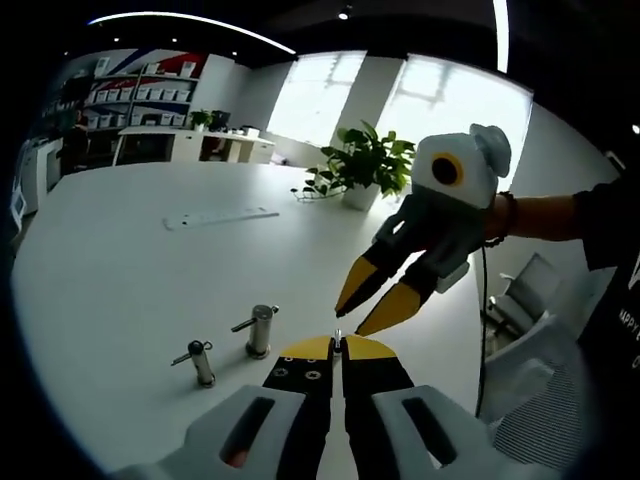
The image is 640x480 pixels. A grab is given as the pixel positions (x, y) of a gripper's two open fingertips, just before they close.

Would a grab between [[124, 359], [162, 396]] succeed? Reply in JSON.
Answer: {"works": false, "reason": "misses"}

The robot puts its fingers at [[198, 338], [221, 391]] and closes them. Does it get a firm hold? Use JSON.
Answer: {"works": true}

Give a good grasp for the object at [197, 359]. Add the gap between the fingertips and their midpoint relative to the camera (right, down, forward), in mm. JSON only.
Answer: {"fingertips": [[192, 336], [209, 397]], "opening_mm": 61, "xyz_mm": [-110, 101, 128]}

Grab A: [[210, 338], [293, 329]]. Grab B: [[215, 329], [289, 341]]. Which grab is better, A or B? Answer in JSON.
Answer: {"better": "B", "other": "blocked"}

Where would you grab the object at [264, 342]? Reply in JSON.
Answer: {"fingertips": [[227, 348], [277, 322]]}

